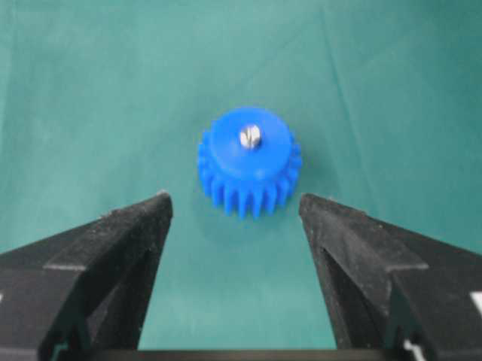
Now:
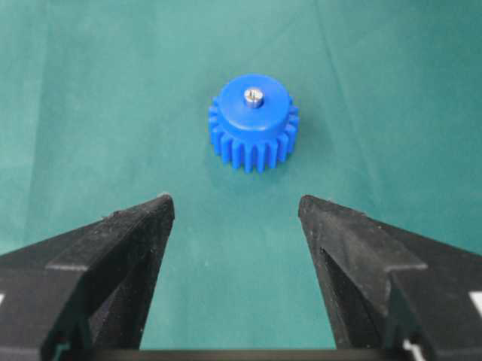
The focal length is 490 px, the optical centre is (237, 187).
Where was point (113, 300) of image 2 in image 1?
on the gripper
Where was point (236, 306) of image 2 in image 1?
out of view
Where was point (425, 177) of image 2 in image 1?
[444, 224]
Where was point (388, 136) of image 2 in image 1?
[401, 175]
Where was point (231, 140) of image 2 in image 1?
[223, 183]
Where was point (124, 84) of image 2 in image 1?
[100, 109]
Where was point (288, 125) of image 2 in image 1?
[288, 168]
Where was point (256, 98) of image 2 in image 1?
[253, 137]
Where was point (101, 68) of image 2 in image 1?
[74, 90]
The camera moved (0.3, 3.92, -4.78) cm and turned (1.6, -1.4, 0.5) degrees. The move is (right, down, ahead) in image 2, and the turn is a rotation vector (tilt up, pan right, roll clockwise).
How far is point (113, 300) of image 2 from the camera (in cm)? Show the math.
Same point in image 1: it moves with the camera, so can't triangulate
Depth ≈ 12.1 cm
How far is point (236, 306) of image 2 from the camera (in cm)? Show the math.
Same point in image 1: out of view, so can't triangulate
Depth ≈ 31.2 cm
